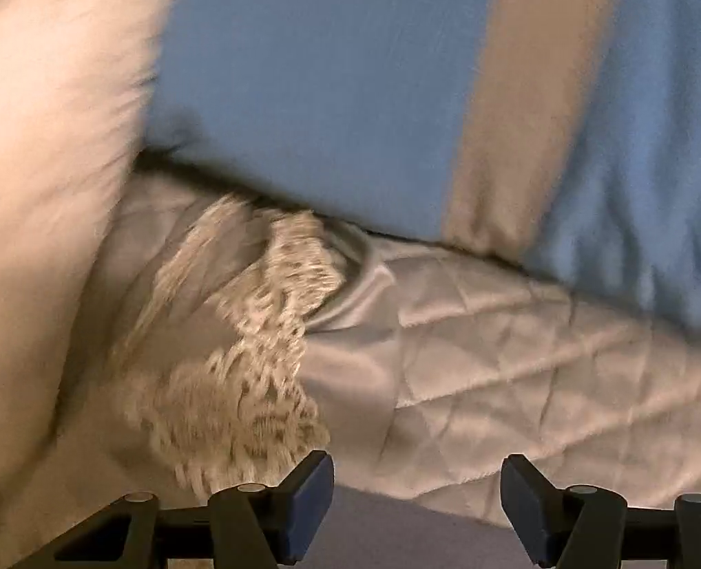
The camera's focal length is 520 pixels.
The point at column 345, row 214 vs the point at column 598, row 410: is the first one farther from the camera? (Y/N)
Y
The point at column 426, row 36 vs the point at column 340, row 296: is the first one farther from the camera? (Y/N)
N
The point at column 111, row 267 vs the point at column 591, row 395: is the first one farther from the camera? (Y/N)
Y
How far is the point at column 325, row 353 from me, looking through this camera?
~22.4 centimetres
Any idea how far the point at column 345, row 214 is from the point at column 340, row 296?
~4.2 centimetres
